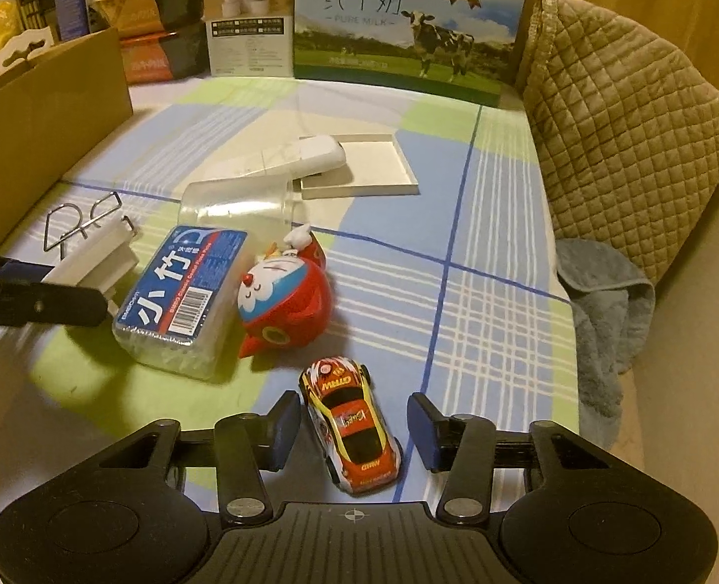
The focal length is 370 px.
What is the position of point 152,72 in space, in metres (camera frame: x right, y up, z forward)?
(-0.314, 0.344, 0.432)

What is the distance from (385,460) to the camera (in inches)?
5.42

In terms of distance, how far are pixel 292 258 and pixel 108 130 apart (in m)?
0.369

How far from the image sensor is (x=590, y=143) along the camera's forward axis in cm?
46.3

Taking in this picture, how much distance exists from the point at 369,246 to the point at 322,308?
0.291 ft

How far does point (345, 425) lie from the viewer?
5.60 inches

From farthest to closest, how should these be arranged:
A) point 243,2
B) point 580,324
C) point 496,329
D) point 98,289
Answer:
point 580,324 → point 243,2 → point 496,329 → point 98,289

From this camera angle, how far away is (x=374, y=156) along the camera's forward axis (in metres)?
0.311

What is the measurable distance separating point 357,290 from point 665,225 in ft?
2.056

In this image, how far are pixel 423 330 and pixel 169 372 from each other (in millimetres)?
139

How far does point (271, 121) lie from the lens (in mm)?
351

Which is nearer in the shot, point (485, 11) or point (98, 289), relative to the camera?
point (98, 289)

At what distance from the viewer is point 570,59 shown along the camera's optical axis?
1.306 feet

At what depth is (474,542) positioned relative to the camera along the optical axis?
0.047m

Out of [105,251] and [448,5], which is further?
[448,5]

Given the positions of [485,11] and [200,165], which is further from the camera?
[485,11]

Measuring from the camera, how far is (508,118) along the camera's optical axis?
1.335ft

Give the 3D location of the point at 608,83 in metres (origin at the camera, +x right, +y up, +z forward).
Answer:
(0.369, 0.315, 0.393)

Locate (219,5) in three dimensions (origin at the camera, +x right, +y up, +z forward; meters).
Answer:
(-0.185, 0.389, 0.361)

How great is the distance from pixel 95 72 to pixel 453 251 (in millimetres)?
421

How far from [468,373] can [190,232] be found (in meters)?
0.174

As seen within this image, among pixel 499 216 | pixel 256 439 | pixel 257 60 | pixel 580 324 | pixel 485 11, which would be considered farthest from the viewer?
pixel 580 324

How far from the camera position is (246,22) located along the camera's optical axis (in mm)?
382
